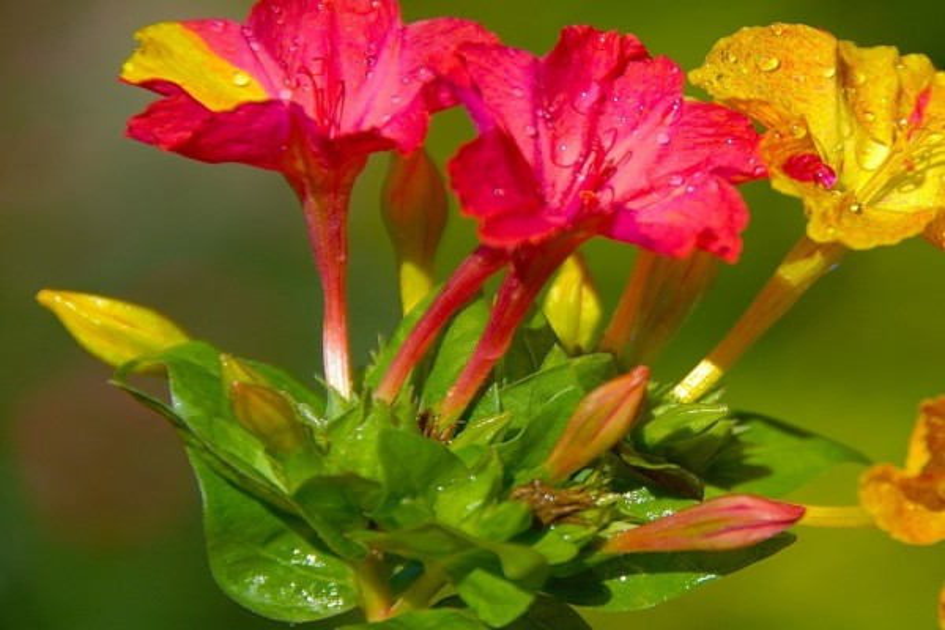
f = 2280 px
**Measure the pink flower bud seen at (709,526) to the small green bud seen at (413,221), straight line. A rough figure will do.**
5 centimetres

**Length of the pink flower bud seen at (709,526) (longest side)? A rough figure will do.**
2 centimetres

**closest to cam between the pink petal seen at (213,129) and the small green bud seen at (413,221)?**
the pink petal

